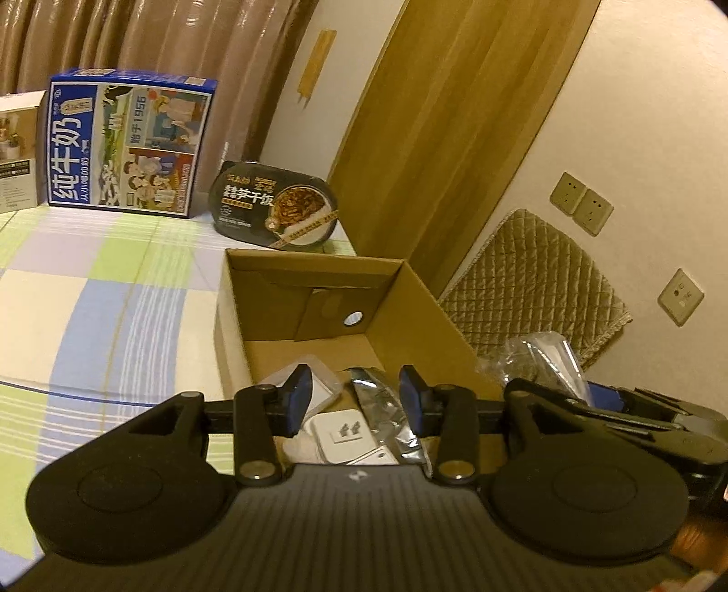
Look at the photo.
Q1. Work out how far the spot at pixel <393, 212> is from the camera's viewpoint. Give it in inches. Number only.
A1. 31.3

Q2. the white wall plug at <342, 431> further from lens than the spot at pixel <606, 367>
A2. no

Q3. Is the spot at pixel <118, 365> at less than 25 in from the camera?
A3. yes

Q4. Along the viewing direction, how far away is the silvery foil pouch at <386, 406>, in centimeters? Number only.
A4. 32.9

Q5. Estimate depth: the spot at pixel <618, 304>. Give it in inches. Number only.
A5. 21.2

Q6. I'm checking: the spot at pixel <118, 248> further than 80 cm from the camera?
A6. no

